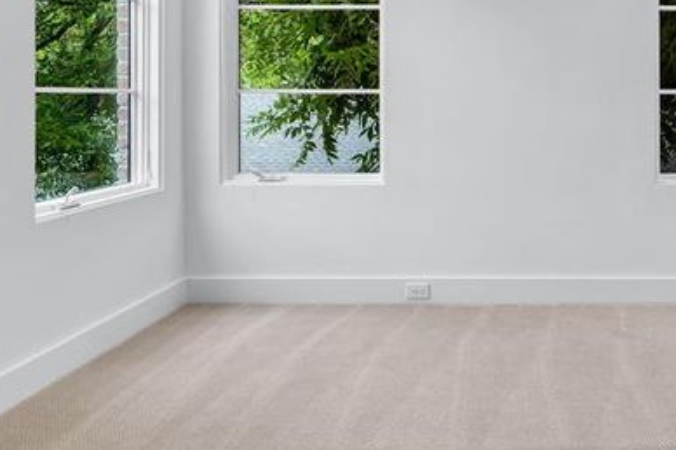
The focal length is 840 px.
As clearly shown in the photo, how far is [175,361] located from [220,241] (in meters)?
1.10

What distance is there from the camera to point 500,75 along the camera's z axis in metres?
4.48

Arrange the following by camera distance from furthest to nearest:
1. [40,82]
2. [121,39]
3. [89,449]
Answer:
[121,39], [40,82], [89,449]

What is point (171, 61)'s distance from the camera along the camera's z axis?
469 cm

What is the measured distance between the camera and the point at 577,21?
4349mm

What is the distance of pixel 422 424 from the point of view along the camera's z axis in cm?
307

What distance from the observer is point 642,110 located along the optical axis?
4.37m

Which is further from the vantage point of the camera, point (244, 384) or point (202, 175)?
point (202, 175)

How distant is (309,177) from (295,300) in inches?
26.9

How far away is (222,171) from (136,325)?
0.94 meters

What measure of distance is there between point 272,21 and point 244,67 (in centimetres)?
30

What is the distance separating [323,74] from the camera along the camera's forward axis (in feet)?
15.8

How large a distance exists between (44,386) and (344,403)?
1212mm

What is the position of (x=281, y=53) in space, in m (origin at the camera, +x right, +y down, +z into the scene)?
(-0.31, -0.98, 4.83)

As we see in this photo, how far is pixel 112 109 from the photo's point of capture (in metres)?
4.31

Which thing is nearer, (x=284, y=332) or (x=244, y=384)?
(x=244, y=384)

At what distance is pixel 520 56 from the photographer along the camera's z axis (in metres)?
4.44

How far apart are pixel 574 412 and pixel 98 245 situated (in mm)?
2217

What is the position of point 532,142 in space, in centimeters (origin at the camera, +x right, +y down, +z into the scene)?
(106, -45, 450)

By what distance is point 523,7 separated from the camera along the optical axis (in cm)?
439

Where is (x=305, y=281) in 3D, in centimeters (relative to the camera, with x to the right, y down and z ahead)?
(-15, 30, 483)

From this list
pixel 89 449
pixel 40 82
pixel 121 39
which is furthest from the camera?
pixel 121 39
